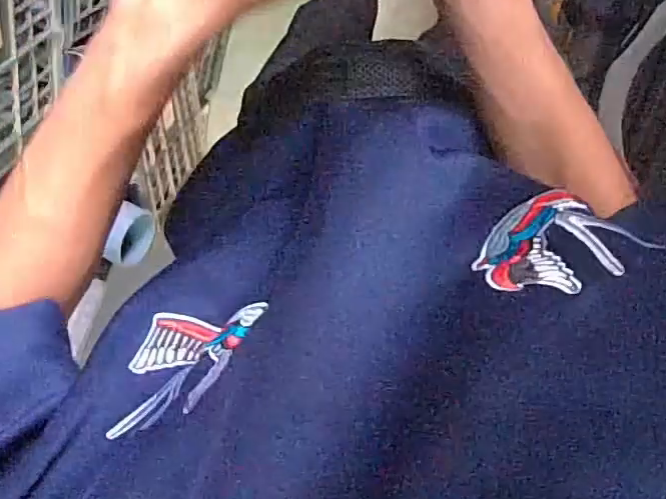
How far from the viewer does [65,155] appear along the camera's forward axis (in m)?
0.311

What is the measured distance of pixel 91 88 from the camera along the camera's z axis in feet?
0.981

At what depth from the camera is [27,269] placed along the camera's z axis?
331 mm

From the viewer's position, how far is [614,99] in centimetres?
89.5

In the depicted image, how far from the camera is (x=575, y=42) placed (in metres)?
0.930

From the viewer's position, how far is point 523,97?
1.230 feet

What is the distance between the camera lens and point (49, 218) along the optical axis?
1.062 feet

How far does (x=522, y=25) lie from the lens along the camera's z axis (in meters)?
0.364

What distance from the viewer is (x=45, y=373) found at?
0.284 m
